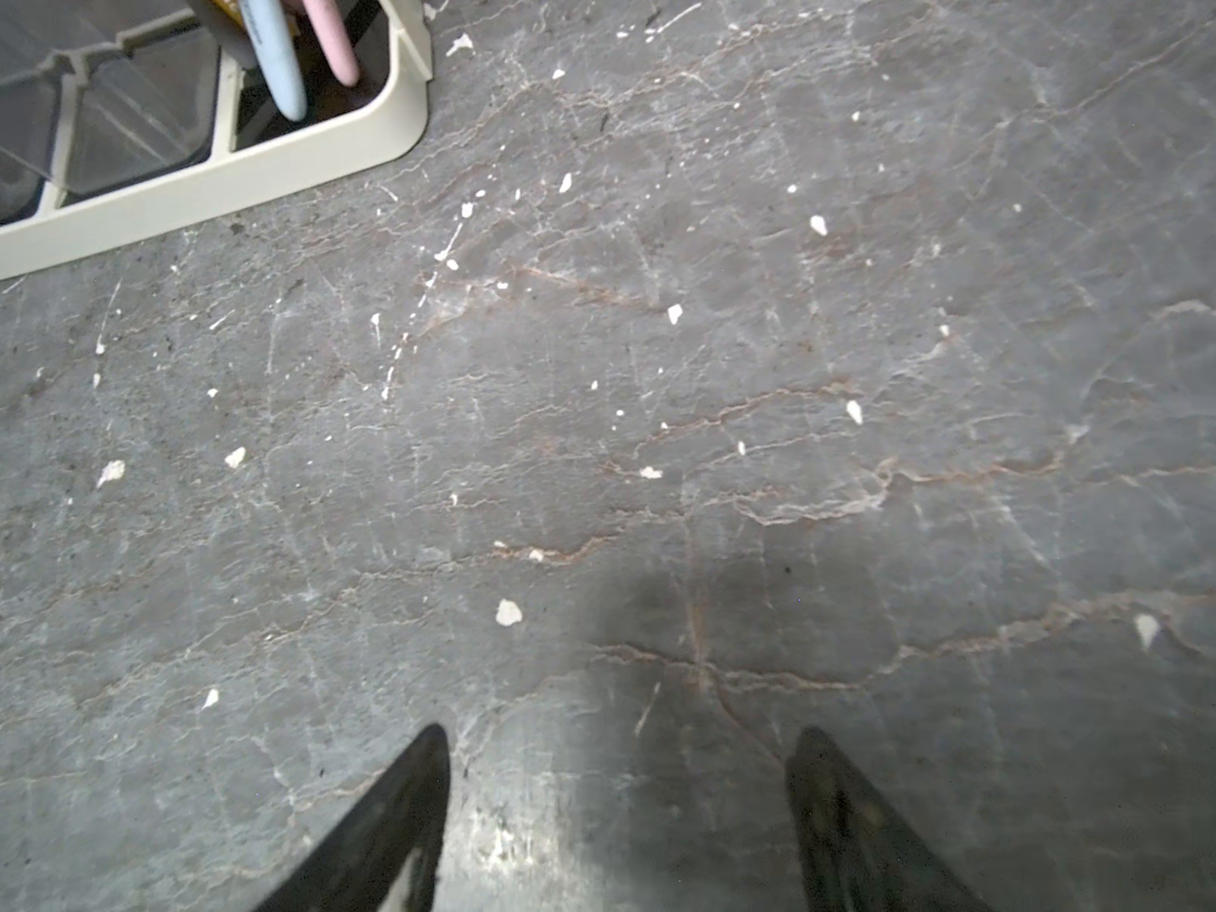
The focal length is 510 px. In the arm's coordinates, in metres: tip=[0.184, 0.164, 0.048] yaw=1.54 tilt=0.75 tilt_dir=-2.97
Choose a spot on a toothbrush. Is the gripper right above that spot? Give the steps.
Toothbrush: pixel (263, 42)
Spot straight below the gripper: (660, 707)
Error right in the image ≈ -0.123 m
Error up in the image ≈ 0.188 m
Image right, in the arm's axes = (cos(yaw), sin(yaw)) = (cos(1.54), sin(1.54)) = (0.031, 1.000)
Image up, in the arm's axes = (-sin(yaw), cos(yaw)) = (-1.000, 0.031)
Move = error right × image right + error up × image up = -0.123 × (0.031, 1.000) + 0.188 × (-1.000, 0.031) = (-0.192, -0.117) m
Goal = tip + move = (0.184, 0.164) + (-0.192, -0.117) = (-0.008, 0.047) m
Length of the move = √((-0.192)² + (-0.117)²) = 0.225 m
Lined up (within 0.02 m)? 0.225 ≥ 0.02, so no
